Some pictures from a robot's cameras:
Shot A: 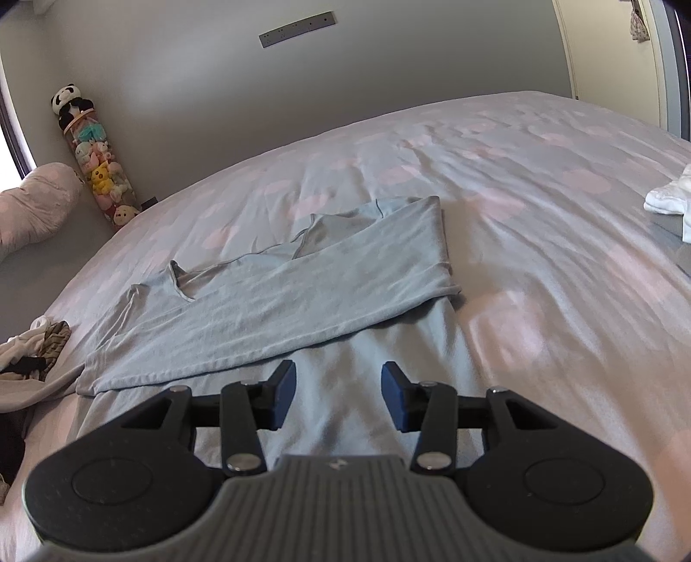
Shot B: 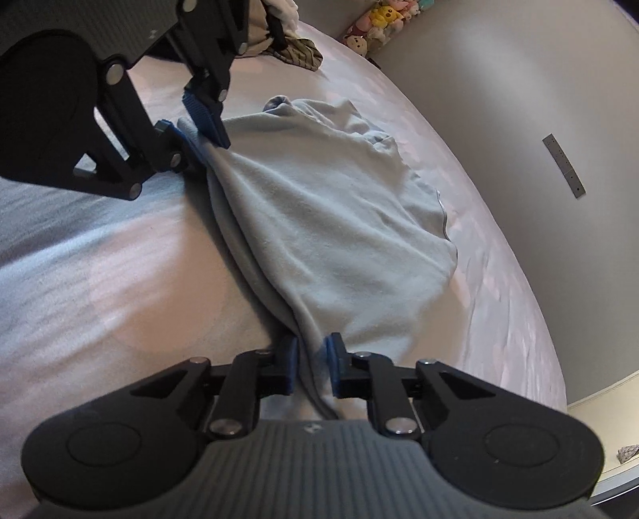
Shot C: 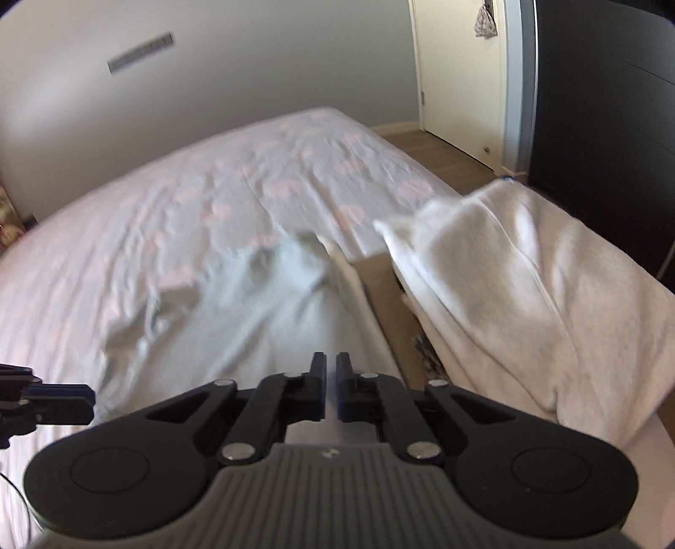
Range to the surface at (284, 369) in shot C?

The surface at (284, 369) in shot C appears at a camera distance of 20.4cm.

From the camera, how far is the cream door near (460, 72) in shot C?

The distance between the camera and the cream door near (460, 72) in shot C comes out to 135.9cm.

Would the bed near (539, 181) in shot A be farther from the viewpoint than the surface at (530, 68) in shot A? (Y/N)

N

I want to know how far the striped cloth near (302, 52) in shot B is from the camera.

In camera coordinates, the striped cloth near (302, 52) in shot B has a depth of 38.4cm.

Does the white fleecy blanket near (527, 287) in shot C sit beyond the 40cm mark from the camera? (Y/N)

N

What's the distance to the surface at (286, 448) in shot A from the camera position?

From where the picture was taken, the surface at (286, 448) in shot A is about 17.7cm away.

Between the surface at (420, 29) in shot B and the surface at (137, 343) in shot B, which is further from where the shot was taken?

Checking the surface at (137, 343) in shot B against the surface at (420, 29) in shot B, the farther from the camera turns out to be the surface at (420, 29) in shot B.

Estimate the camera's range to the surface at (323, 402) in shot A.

Judging by eye, the surface at (323, 402) in shot A is 19.7cm from the camera.

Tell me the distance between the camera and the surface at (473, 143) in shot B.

The surface at (473, 143) in shot B has a depth from the camera of 160.8cm.

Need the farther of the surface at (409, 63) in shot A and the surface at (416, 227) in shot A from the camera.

Looking at the surface at (409, 63) in shot A and the surface at (416, 227) in shot A, the one further back is the surface at (409, 63) in shot A.

